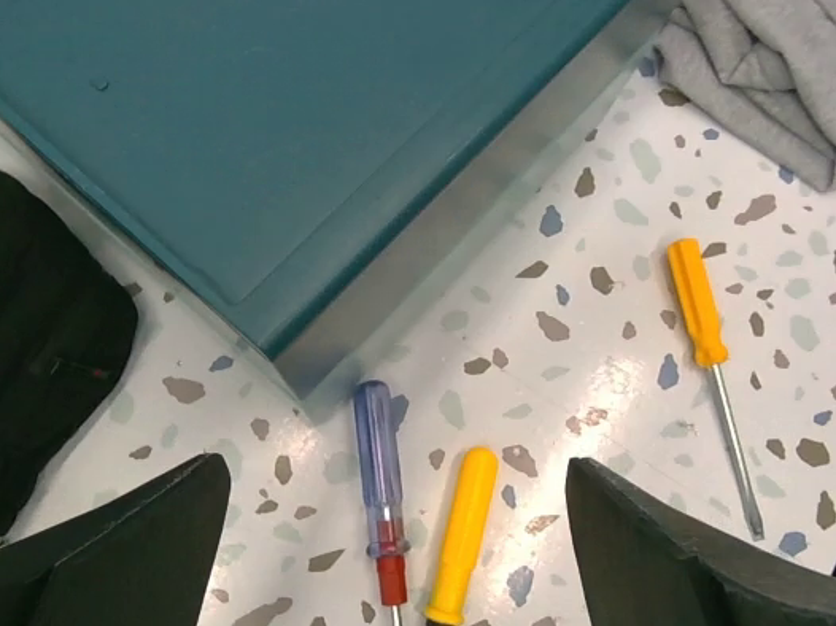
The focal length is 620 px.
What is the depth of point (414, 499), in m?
0.30
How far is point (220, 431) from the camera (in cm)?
30.0
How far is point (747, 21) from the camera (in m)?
0.35
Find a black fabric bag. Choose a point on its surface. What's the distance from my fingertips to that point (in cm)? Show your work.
Where the fingertips would meet: pixel (395, 469), depth ~ 14.8 cm
Black fabric bag: pixel (23, 323), depth ~ 26.9 cm
Ahead = object depth - fingertip depth = 26.9 - 14.8 = 12.1 cm
Right of the fingertips ~ -17.0 cm
Down from the fingertips ~ -4.4 cm
Total distance = sqrt(ahead**2 + right**2 + down**2) = sqrt(12.1**2 + (-17.0)**2 + (-4.4)**2) = 21.3 cm
